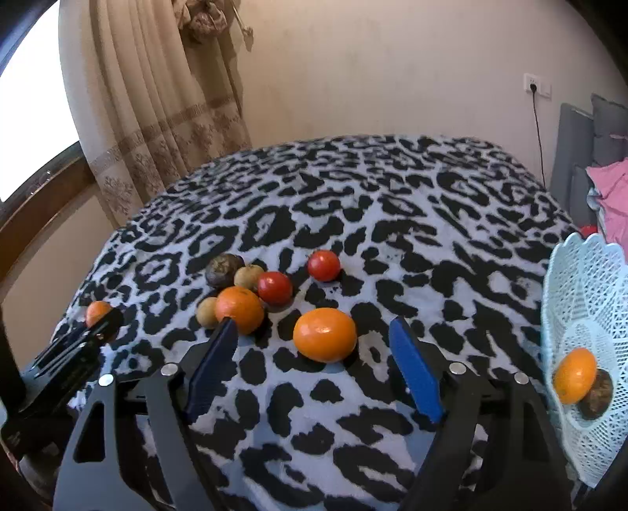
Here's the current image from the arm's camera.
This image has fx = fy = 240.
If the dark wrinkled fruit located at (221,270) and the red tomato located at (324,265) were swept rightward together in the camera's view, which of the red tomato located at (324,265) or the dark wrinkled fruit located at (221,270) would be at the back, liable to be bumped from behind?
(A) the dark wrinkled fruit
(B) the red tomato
(A) the dark wrinkled fruit

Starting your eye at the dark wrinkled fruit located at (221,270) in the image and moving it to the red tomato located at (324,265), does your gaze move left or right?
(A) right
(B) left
(A) right

